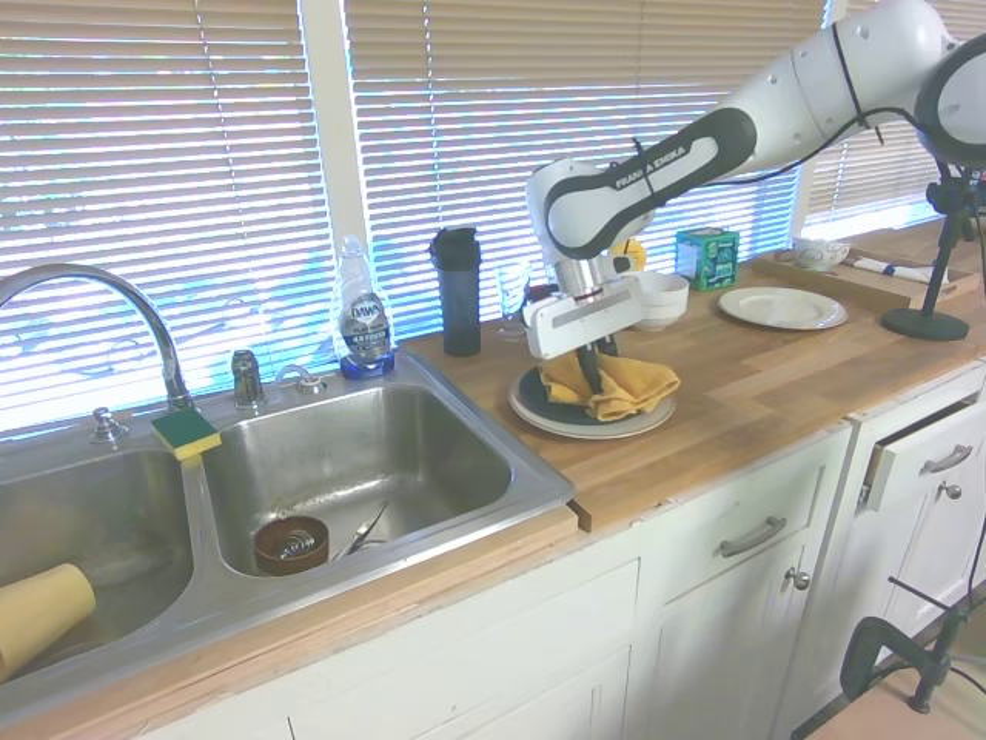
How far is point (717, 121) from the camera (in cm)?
62.7
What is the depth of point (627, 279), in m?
0.900
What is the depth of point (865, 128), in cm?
61.2
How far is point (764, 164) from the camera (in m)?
0.650
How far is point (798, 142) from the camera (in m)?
0.629
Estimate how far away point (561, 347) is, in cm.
87.1
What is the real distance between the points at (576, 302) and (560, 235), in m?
0.158
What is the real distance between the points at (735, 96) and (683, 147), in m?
0.072
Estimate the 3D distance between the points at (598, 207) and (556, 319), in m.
0.202
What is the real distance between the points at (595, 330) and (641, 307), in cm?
8.9
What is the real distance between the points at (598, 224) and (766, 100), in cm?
20.7
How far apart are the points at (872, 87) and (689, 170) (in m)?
0.174
